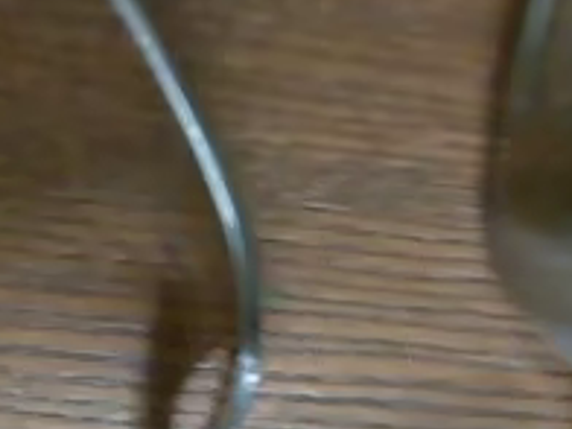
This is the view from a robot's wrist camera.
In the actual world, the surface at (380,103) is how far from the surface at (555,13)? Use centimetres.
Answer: 2.7
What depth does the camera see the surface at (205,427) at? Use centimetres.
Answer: 12.6
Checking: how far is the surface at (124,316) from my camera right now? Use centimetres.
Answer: 12.1
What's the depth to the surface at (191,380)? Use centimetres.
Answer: 12.5
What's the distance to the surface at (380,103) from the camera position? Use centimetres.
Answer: 13.0
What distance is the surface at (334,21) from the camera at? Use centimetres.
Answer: 12.7
